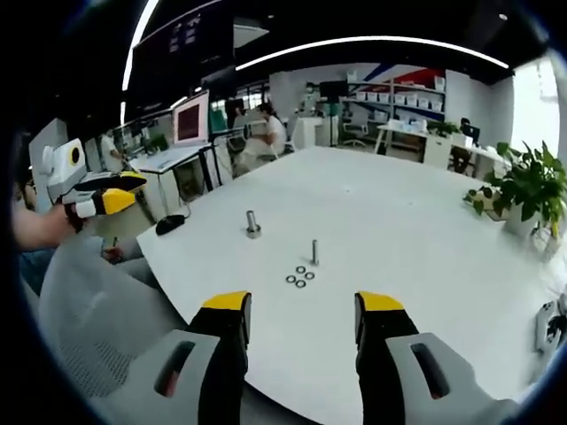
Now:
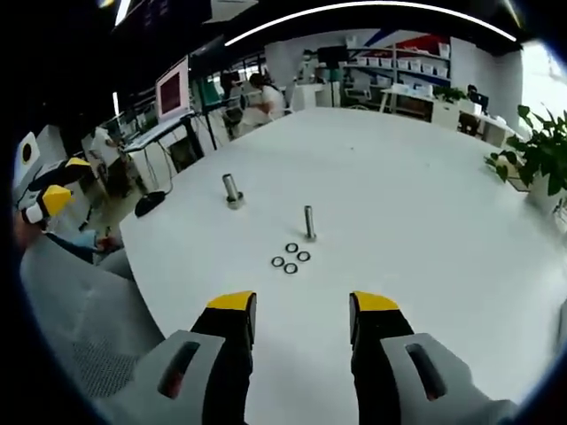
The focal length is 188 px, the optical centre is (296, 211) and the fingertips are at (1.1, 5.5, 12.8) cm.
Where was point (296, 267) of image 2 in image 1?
[304, 283]
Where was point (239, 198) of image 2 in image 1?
[257, 230]
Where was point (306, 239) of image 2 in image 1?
[311, 264]
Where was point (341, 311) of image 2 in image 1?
[344, 321]
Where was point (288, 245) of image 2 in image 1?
[298, 268]
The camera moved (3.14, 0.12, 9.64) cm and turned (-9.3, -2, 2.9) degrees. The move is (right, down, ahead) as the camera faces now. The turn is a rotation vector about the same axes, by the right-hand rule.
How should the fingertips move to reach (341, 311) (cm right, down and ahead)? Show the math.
In image 1: (344, 321)
Lens distortion: too large to triangulate
Depth by eye ≈ 17.8 cm
Right of the camera ≈ 4.9 cm
Down from the camera ≈ 10.7 cm
From the fingertips = (right, down, depth) − fingertips = (4.9, 10.7, 17.8) − (1.1, 5.5, 12.8) = (3.8, 5.2, 5.0) cm
Would the fingertips close on that exact spot? no
